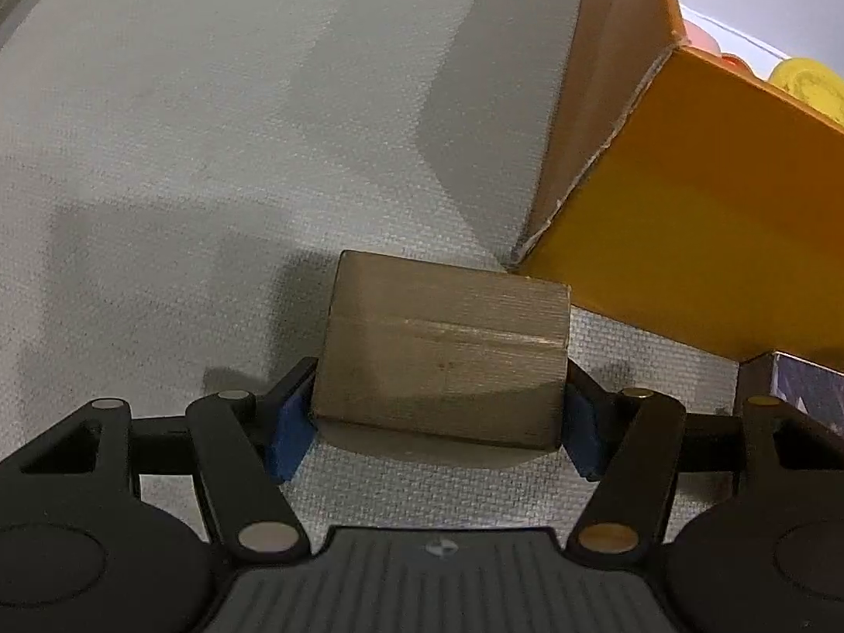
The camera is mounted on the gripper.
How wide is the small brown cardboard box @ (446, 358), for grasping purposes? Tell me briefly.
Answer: roughly 5.4 cm
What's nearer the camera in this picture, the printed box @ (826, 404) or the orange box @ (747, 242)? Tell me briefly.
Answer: the orange box
